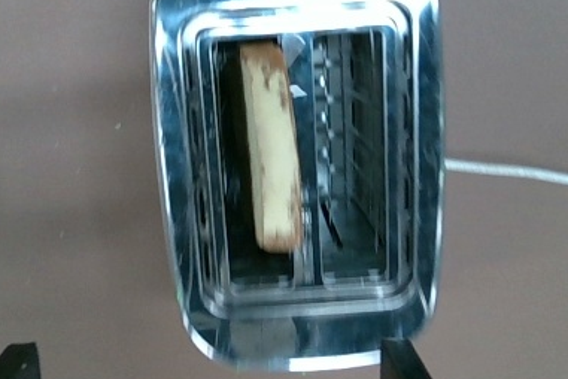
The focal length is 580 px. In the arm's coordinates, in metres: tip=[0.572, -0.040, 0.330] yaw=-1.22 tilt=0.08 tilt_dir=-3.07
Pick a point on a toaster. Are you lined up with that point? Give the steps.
Toaster: at (309, 324)
Spot straight below the gripper: (233, 191)
Gap right in the image: about 0.042 m
Gap up in the image: about -0.074 m
Image right, in the arm's axes = (cos(yaw), sin(yaw)) = (cos(-1.22), sin(-1.22)) = (0.344, -0.939)
Image up, in the arm's axes = (-sin(yaw), cos(yaw)) = (0.939, 0.344)
Move = gap right * image right + gap up * image up = 0.042 * (0.344, -0.939) + (-0.074) * (0.939, 0.344) = (-0.055, -0.065) m
Goal = tip + move = (0.572, -0.040) + (-0.055, -0.065) = (0.517, -0.105) m
Length of the move = sqrt((-0.055)^2 + (-0.065)^2) = 0.085 m
Lined up (within 0.02 m)? 0.085 >= 0.02, so no
